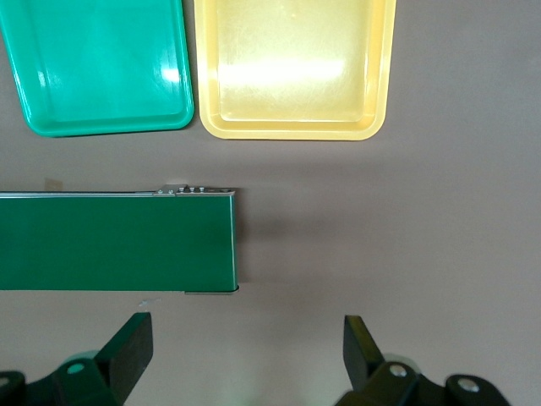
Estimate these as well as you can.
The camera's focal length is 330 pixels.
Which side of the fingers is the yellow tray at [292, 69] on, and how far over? 4.2 cm right
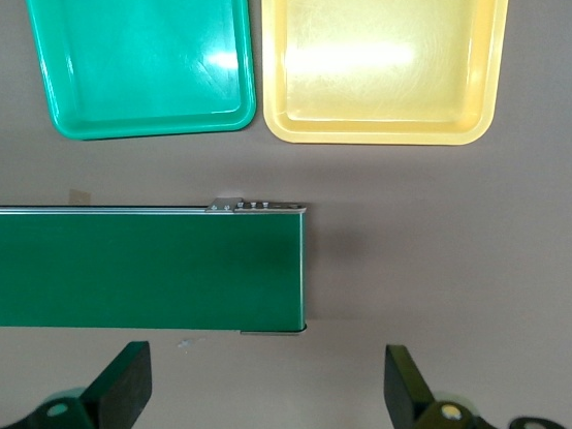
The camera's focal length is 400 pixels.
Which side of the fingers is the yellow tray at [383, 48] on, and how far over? 11.4 cm right
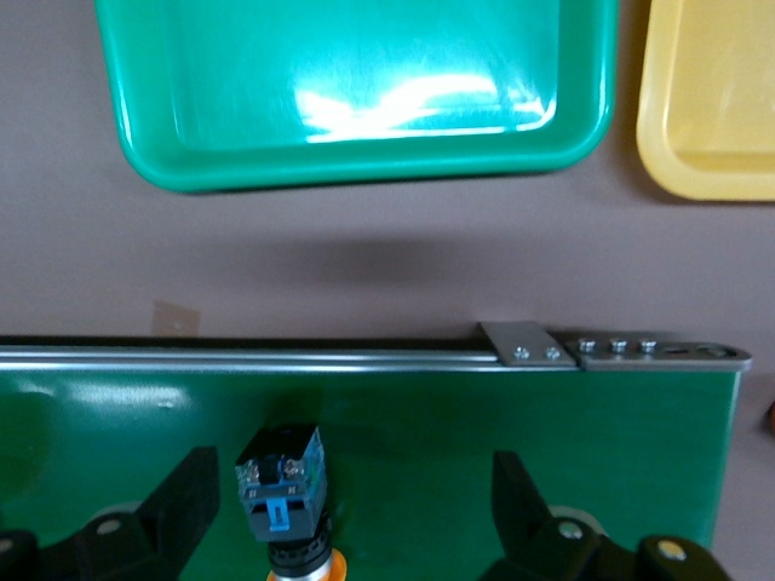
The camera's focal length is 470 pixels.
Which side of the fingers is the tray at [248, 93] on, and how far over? 6.6 cm left
